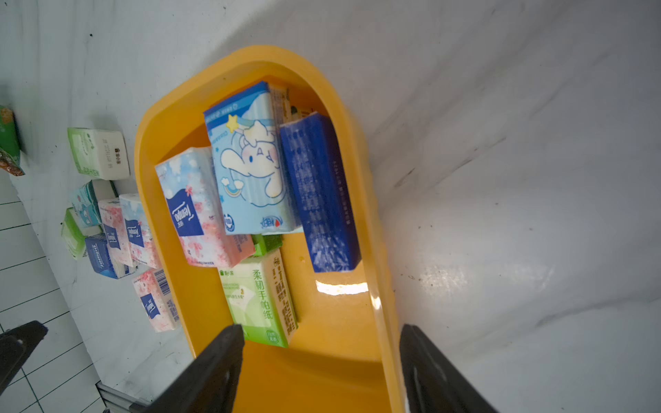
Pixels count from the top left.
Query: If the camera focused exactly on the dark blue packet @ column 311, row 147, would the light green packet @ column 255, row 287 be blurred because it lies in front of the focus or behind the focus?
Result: behind the focus
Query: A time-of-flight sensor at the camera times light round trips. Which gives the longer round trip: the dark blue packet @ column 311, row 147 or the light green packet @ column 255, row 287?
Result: the light green packet
